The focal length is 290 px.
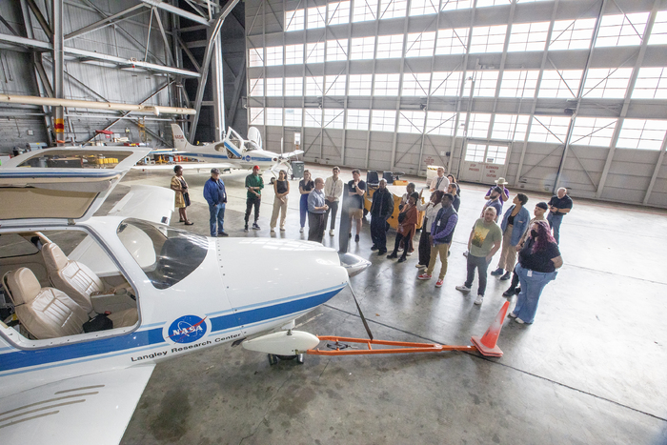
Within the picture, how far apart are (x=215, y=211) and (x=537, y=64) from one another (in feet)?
58.3

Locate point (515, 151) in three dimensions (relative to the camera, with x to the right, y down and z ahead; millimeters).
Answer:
(10405, -4021, 16656)

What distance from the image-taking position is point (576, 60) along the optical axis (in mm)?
14609

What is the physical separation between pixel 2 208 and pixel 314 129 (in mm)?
21853

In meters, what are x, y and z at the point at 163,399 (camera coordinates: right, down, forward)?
(-1.80, 1.88, 3.09)

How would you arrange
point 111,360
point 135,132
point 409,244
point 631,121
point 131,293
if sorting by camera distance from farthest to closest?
point 135,132, point 631,121, point 409,244, point 131,293, point 111,360

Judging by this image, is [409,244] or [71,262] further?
[409,244]

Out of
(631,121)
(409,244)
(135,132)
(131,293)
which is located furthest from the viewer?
(135,132)

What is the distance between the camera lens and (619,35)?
1381 cm

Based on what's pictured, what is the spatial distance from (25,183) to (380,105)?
66.6ft

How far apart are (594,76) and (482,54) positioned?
5404mm

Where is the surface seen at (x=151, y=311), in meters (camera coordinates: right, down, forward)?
(-1.53, 0.74, 2.44)

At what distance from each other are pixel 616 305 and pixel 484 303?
2.38 metres

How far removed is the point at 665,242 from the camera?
8922 millimetres

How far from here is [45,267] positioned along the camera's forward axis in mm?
3338

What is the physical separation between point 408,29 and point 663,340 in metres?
19.4

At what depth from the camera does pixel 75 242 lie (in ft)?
22.6

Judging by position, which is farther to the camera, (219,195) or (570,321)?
(219,195)

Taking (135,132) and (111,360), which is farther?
(135,132)

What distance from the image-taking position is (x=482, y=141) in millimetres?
17297

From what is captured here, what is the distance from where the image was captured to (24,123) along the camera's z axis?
52.6 feet

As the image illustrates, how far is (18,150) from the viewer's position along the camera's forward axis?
15.6 metres

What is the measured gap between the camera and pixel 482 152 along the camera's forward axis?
17484mm
